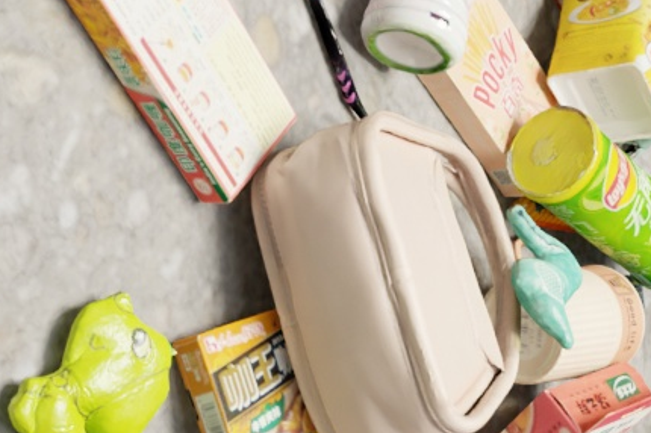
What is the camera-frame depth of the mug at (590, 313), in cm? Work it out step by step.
Edge pixels: (519, 325), (645, 325)
Actual size across the view ≈ 9.2 cm
Apparent size = 645 - 519 = 126 px
Focal length ≈ 1390 px
Depth = focal length * actual size / apparent size = 1390 * 9.2 / 126 = 101.5 cm
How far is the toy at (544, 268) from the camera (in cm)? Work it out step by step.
Edge pixels: (512, 206), (571, 348)
Actual size across the view ≈ 10.4 cm
Apparent size = sqrt((571 - 512)^2 + (348 - 206)^2) = 154 px
Depth = focal length * actual size / apparent size = 1390 * 10.4 / 154 = 93.9 cm
